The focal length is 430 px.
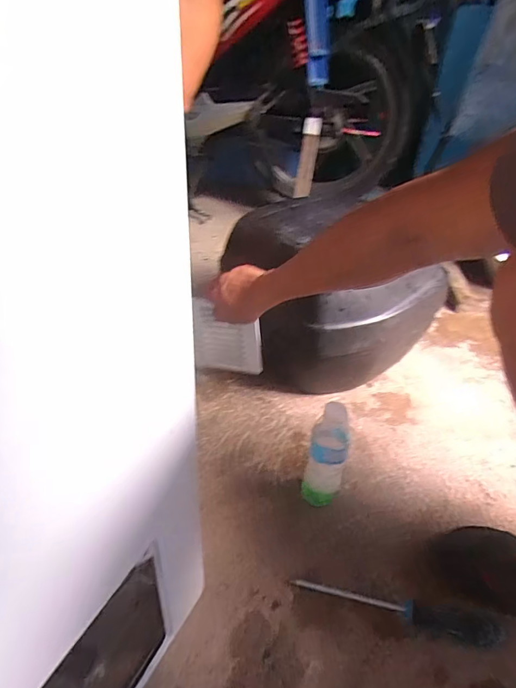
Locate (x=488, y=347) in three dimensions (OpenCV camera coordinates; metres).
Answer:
(0.548, 0.008, 1.011)

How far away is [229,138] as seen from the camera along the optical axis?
142.1 centimetres

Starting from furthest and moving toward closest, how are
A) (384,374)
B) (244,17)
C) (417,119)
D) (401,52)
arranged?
(417,119) → (401,52) → (244,17) → (384,374)

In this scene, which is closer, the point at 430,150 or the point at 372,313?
the point at 372,313

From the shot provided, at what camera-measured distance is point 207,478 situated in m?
0.676

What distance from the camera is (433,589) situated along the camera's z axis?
1.798 ft

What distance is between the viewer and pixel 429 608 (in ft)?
1.744

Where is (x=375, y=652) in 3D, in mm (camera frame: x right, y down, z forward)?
(137, 361, 497)

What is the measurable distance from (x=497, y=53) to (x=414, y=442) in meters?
1.302

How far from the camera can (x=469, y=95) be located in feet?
4.629

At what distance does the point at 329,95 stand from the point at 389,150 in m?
0.318

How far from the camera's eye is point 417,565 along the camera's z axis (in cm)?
57.2

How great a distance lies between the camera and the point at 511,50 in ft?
4.359

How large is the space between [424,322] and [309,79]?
83.2 cm

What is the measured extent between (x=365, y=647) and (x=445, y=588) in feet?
0.433

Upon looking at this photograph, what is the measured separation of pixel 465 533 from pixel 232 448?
37.3 cm

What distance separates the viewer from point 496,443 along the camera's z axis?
76.1 cm

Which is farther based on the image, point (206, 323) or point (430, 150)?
point (430, 150)

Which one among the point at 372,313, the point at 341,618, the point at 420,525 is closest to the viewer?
the point at 341,618

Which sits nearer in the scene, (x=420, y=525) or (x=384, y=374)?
(x=420, y=525)

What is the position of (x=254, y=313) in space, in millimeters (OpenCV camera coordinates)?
(-5, -45, 629)

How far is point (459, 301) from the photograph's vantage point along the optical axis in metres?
1.142

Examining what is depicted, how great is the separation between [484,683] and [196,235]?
135.0cm
